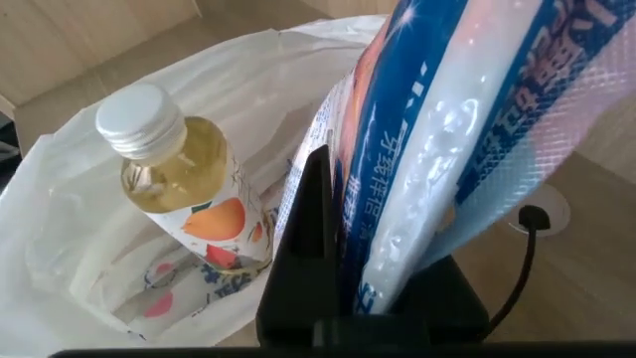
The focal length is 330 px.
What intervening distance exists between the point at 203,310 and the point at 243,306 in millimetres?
31

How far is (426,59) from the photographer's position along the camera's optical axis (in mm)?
60

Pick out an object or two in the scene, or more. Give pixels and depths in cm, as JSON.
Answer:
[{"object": "bottle", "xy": [179, 189], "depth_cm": 18.4}, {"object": "packet", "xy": [448, 149], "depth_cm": 5.5}]

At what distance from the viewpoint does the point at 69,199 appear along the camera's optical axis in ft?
0.807

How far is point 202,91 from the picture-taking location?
0.262m

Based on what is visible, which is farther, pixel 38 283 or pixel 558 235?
pixel 558 235

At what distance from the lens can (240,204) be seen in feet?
0.719

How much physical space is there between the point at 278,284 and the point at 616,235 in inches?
13.28

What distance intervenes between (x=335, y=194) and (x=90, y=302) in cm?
27.1

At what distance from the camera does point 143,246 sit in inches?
11.94

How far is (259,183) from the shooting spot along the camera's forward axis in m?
0.340

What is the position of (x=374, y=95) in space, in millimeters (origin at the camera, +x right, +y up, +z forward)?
(12, 18, 70)

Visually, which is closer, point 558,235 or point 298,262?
point 298,262

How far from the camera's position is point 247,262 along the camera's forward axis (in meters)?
0.272

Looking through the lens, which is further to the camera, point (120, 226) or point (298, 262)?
point (120, 226)

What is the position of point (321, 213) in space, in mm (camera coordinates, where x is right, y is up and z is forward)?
(1, -10, 91)

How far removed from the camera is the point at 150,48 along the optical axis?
542 mm

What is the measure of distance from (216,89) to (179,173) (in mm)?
114
